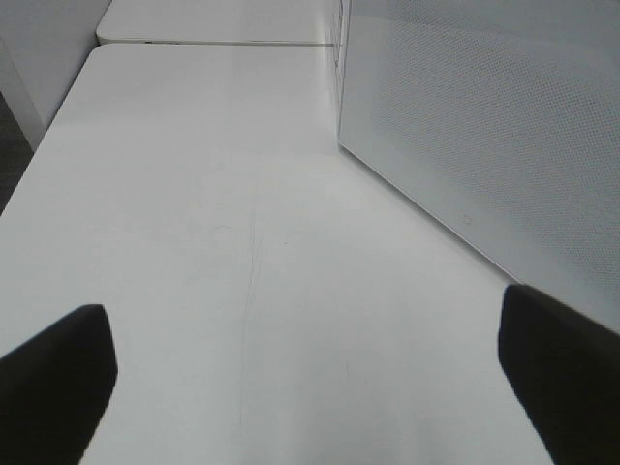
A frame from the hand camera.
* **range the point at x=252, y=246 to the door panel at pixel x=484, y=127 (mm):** 233
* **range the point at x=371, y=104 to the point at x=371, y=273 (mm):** 167
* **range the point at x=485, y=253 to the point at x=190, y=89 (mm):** 423
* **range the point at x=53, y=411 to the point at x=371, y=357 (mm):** 320
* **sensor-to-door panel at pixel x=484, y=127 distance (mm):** 377
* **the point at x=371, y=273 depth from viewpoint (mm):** 444
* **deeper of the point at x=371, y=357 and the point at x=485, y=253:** point at x=485, y=253
